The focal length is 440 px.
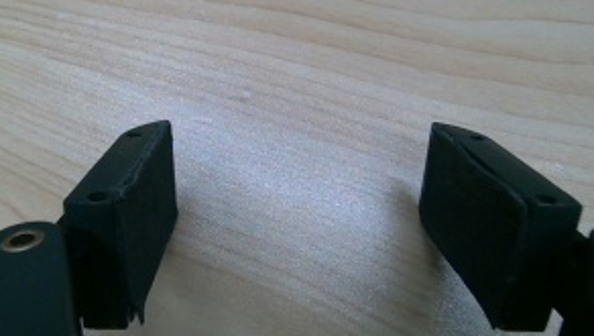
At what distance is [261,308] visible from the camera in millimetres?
97

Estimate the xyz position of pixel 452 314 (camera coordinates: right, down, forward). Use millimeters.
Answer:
(33, 31, 100)

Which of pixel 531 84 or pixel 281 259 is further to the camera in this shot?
pixel 531 84

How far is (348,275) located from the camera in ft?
0.334

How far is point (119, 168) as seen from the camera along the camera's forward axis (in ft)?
0.232

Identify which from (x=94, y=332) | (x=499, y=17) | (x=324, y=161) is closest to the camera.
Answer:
(x=94, y=332)

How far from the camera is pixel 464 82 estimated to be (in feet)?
0.420

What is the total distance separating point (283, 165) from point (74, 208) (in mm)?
58

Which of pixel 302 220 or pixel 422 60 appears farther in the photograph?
pixel 422 60

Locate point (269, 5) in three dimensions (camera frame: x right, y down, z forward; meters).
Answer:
(-0.009, -0.051, 0.136)

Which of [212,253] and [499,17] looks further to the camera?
[499,17]

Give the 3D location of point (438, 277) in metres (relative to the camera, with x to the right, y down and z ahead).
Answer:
(0.031, 0.024, 0.103)

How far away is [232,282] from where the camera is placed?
0.099 metres

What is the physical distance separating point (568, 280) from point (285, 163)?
0.064 metres

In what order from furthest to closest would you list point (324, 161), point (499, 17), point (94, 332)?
point (499, 17)
point (324, 161)
point (94, 332)

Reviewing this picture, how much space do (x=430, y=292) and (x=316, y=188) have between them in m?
0.034

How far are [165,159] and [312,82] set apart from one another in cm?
5.5

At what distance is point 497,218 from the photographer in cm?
7.2

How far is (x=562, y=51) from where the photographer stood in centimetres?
13.5

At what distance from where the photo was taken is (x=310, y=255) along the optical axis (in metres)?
0.103

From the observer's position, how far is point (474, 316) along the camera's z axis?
100 mm

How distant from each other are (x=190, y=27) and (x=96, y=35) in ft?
0.092
